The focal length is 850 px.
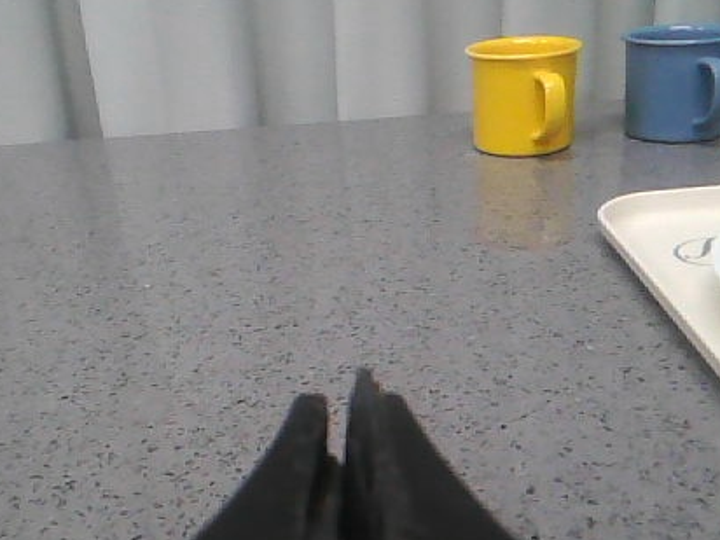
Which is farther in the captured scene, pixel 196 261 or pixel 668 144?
pixel 668 144

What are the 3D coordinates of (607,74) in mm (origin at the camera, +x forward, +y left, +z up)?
(718, -206, 163)

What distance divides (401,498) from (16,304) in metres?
0.358

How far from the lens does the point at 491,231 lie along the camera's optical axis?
17.51 inches

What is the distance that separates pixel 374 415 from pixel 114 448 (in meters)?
0.199

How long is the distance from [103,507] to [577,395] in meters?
0.157

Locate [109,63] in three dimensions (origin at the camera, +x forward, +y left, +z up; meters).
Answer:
(0.686, 0.201, 0.165)

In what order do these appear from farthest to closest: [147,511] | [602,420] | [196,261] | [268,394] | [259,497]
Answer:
[196,261] → [268,394] → [602,420] → [147,511] → [259,497]

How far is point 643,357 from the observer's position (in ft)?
1.033

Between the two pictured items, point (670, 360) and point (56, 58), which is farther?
point (56, 58)

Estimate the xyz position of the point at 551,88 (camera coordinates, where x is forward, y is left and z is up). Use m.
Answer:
(0.528, -0.118, 0.112)

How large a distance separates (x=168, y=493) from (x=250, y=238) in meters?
0.218

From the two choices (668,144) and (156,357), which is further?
(668,144)

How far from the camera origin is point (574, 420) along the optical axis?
11.05 inches

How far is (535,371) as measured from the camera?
31.0cm

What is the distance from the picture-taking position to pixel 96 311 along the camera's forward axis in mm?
388

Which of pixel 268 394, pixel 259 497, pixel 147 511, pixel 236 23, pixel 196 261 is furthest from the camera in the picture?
pixel 236 23

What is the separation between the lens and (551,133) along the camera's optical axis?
0.551 m

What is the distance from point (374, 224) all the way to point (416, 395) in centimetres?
18.0

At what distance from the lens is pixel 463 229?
45.0 cm

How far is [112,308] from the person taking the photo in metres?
0.391

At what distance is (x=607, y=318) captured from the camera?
0.344 metres

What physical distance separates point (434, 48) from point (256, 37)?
14.7cm
